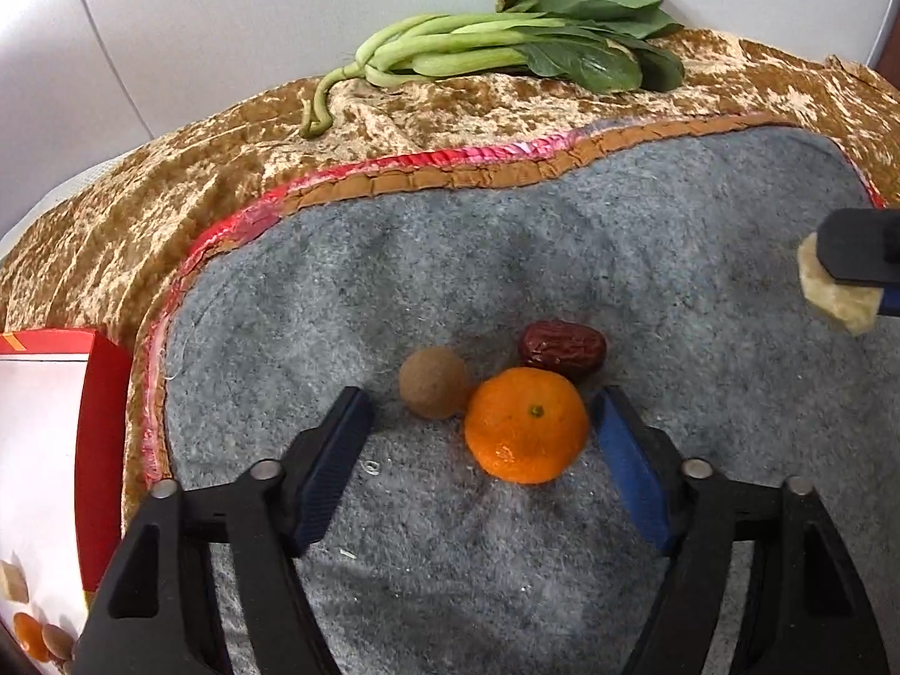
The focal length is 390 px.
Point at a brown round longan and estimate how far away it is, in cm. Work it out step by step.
Location: (435, 383)
Edge pixels: (424, 348), (447, 418)
Apparent size = sqrt((447 - 424)^2 + (418 - 348)^2) = 74 px
Real size ≈ 2.2 cm
Distance from the camera = focal length * real size / apparent size = 390 * 2.2 / 74 = 11.6 cm
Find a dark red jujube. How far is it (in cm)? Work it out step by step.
Location: (563, 347)
Edge pixels: (522, 334), (603, 362)
Apparent size = sqrt((603 - 522)^2 + (362 - 334)^2) = 86 px
Real size ≈ 2.7 cm
Distance from the camera = focal length * real size / apparent size = 390 * 2.7 / 86 = 12.2 cm
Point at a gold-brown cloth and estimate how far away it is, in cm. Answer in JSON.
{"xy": [188, 180], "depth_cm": 17.3}
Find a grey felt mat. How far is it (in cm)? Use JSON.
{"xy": [687, 268], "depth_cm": 12.9}
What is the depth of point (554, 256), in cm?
13.7
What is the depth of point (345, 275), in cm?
12.9
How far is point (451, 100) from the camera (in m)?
0.192
